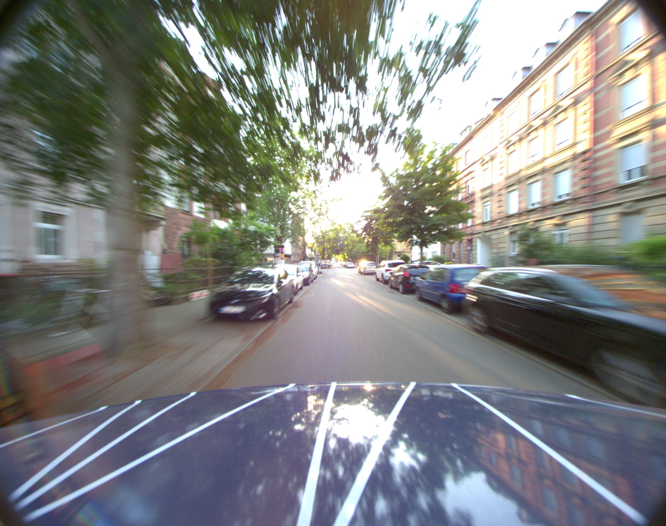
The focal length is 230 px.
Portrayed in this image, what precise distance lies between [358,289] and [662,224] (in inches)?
581

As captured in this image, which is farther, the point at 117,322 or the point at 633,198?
the point at 633,198

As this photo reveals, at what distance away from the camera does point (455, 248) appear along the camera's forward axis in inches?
1187

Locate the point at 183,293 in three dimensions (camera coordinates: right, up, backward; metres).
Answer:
(-6.59, -1.21, -10.22)

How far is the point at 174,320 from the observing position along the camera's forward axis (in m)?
6.54

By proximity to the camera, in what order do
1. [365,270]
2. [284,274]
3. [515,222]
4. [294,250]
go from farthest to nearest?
[294,250] > [365,270] > [515,222] > [284,274]

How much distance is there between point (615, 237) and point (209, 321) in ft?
65.7

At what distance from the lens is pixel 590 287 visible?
11.1 ft

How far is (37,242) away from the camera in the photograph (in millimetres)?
8902

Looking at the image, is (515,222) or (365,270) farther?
(365,270)

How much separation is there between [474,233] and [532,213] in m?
7.51

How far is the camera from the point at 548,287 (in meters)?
3.65

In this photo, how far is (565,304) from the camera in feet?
10.8

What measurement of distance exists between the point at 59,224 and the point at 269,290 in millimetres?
10591

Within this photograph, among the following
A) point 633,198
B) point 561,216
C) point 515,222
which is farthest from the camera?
point 515,222

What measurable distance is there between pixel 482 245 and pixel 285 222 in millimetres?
24704

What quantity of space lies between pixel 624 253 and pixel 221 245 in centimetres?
2102

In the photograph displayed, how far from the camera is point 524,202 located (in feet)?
62.1

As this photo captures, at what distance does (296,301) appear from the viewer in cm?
1035

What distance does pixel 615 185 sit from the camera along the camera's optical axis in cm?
1282

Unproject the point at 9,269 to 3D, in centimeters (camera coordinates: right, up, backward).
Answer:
(-1135, -15, -818)

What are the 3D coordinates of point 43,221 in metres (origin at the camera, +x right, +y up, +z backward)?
(-12.03, 1.84, -9.66)
